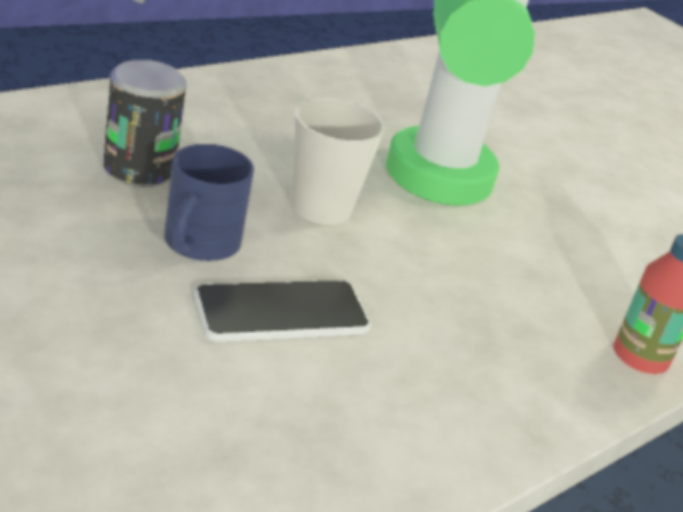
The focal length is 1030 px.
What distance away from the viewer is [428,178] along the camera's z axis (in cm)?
111.9

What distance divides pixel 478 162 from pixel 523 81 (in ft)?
1.173

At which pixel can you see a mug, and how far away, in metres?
[207,204], 0.932 metres

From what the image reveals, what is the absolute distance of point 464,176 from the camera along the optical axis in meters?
1.126

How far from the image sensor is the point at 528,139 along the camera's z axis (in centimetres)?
131.4

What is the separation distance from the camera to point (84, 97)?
1179 mm

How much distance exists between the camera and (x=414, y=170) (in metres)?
1.125

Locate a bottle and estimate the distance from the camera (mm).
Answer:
(662, 307), 915 mm

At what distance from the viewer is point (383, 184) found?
114.8cm

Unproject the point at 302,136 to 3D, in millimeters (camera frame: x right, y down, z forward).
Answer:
(-38, -118, 1006)

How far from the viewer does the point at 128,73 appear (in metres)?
1.008

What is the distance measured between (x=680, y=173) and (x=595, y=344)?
1.444 feet

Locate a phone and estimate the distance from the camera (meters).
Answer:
(280, 310), 0.915 meters

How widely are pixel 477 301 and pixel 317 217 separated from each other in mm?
186

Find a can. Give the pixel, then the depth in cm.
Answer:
(142, 121), 100.3 cm

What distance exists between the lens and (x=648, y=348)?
3.086ft

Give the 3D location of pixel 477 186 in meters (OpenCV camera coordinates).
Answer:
(0.150, -0.077, 1.130)
